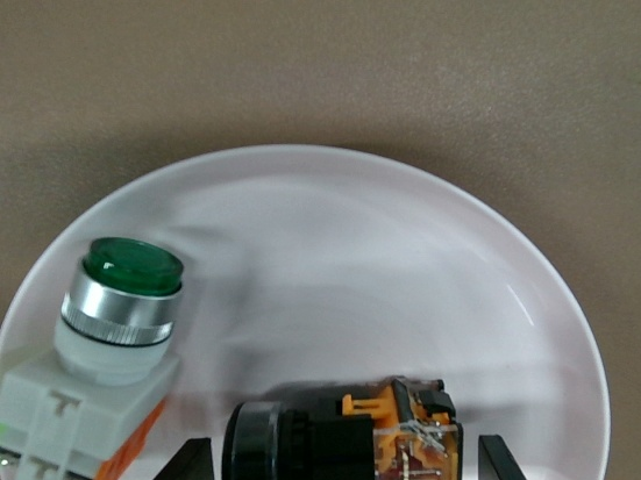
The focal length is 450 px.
Q1. Move the end effector until it points at the green switch at pixel x=98, y=348 — how far in each direction, sideways and vertical, in cm?
A1. 5.8 left, then 4.9 up

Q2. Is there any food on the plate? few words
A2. No, no food there.

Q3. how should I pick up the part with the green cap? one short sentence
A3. Grip it by the metal collar or white body and avoid pressing the green cap.

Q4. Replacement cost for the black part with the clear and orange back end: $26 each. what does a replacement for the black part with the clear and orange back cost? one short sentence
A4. A replacement costs $26.

Q5. Quick one: depth of the spot at pixel x=344, y=465, in cm?
A5. 12.4

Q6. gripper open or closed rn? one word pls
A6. Open

